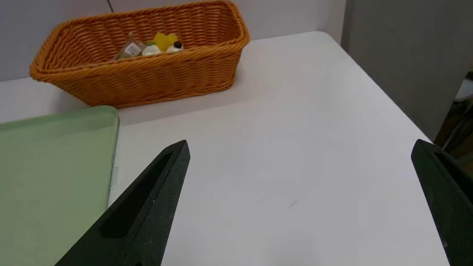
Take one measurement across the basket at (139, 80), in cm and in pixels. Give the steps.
Physical size ≈ 27.8 cm
Edges: (30, 72), (247, 42)
Apparent size = √((247 − 30)² + (72 − 42)²) = 219 px
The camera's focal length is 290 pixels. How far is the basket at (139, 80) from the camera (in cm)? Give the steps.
Distance = focal length × physical size ÷ apparent size = 290 × 27.8 ÷ 219 = 36.8 cm
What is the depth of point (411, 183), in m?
0.326
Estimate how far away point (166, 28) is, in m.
0.513
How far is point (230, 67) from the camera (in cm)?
42.8
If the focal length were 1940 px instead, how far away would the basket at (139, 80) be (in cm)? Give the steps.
Distance = focal length × physical size ÷ apparent size = 1940 × 27.8 ÷ 219 = 246.3 cm
